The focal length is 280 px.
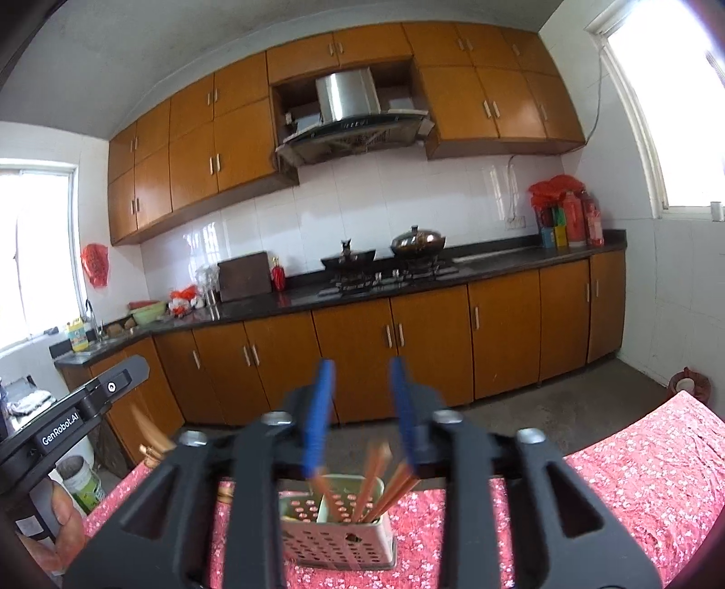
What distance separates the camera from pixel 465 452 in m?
0.066

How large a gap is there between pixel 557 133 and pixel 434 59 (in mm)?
937

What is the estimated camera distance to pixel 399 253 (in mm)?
1549

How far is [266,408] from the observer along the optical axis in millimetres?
1509

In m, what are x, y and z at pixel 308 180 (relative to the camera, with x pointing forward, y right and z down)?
(1.832, -0.375, -0.806)

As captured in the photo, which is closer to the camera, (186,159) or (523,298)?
(523,298)

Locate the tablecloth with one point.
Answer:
(635, 476)

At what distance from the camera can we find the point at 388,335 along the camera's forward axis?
54.17 inches

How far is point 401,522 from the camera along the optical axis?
0.297 meters

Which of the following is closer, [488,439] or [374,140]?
[488,439]

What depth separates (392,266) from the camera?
165.5 centimetres

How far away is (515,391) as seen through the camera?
57.36 inches

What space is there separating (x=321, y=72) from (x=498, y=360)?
6.635 feet

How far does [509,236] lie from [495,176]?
1.478ft

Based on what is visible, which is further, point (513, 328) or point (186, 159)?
point (186, 159)

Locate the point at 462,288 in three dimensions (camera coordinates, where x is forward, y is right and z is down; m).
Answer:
(1.310, 0.492, -0.029)

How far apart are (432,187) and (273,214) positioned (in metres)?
1.137

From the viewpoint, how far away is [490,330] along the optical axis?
4.393 ft
